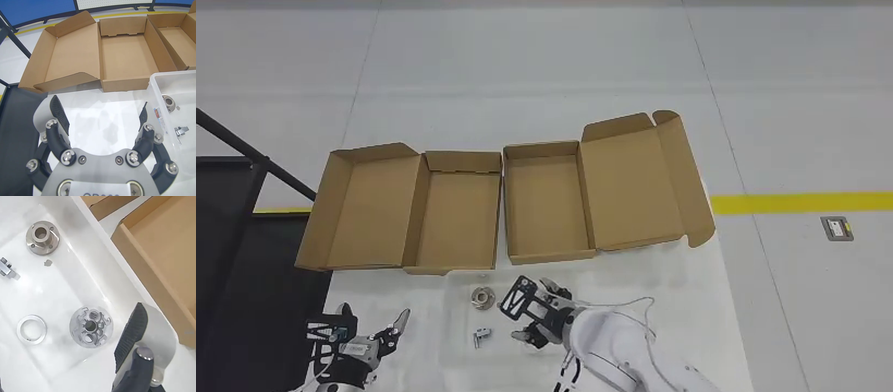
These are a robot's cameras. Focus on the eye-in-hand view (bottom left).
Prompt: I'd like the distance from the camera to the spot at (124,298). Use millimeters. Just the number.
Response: 256

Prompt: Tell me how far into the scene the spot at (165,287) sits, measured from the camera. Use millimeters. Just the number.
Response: 208

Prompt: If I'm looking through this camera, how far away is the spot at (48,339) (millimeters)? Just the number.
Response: 248

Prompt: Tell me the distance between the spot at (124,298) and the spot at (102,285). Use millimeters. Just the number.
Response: 41

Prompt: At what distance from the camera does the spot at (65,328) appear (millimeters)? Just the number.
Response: 254

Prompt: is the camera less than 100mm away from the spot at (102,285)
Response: nope

